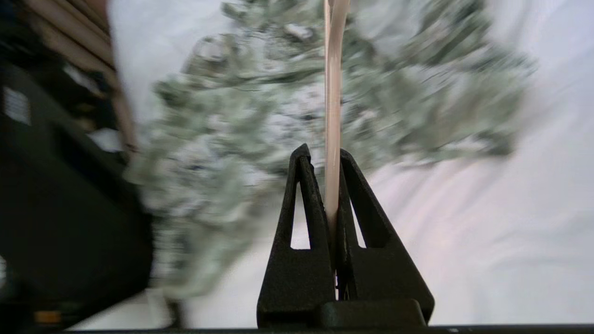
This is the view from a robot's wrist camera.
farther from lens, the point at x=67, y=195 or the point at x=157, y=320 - The point at x=157, y=320
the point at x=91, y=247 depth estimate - 34.8 cm
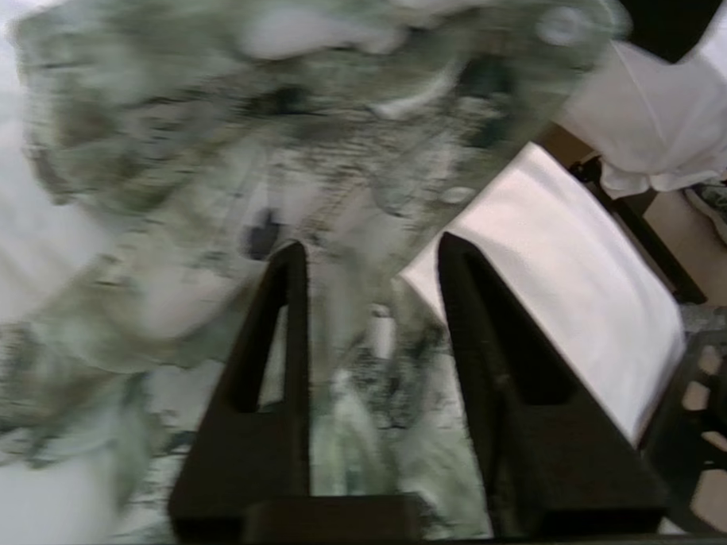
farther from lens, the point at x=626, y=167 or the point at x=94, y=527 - The point at x=626, y=167
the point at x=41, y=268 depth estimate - 32.8 cm
